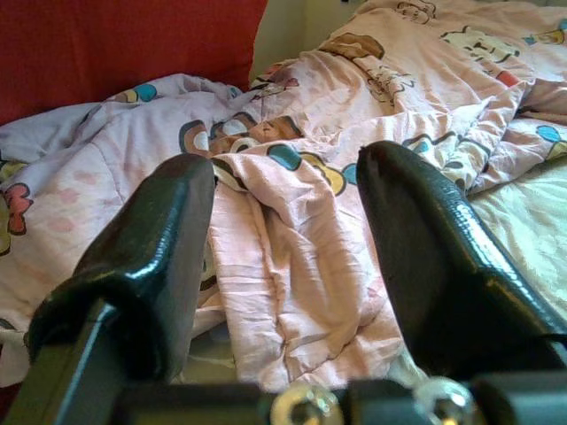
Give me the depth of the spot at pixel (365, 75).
Roughly 73.1 centimetres.

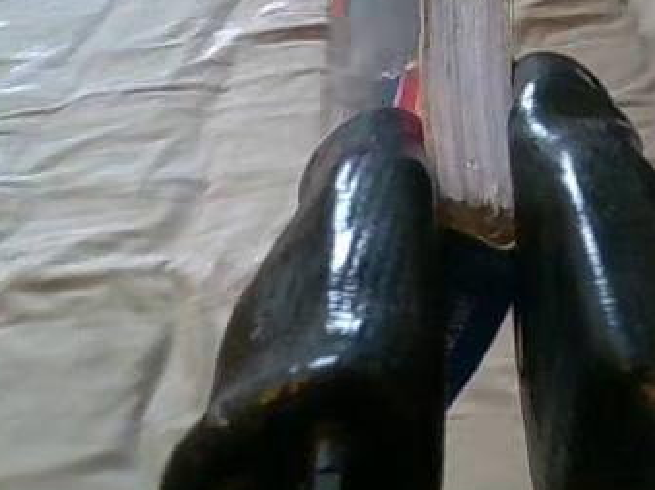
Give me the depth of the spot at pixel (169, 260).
Roughly 59.5 centimetres.

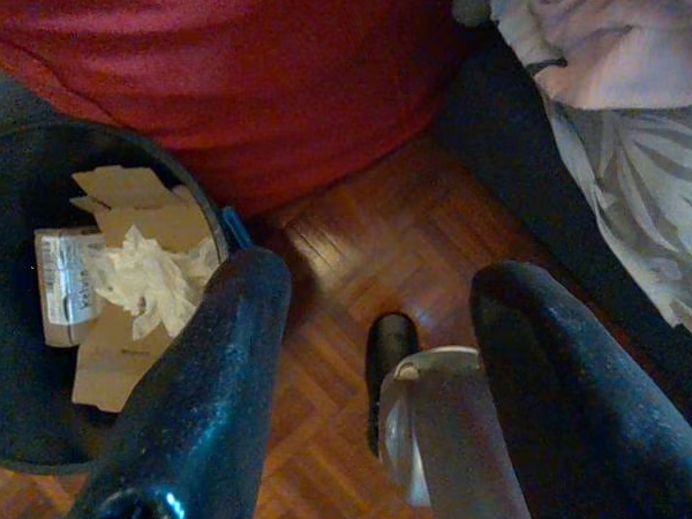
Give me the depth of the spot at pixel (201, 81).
Roughly 32.7 centimetres.

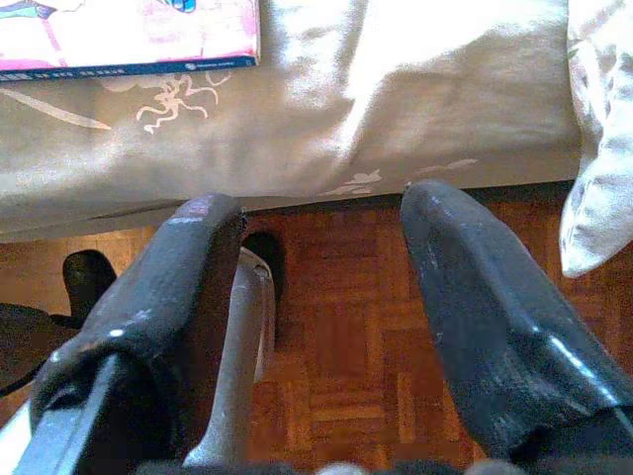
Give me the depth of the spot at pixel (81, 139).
Roughly 23.9 centimetres.

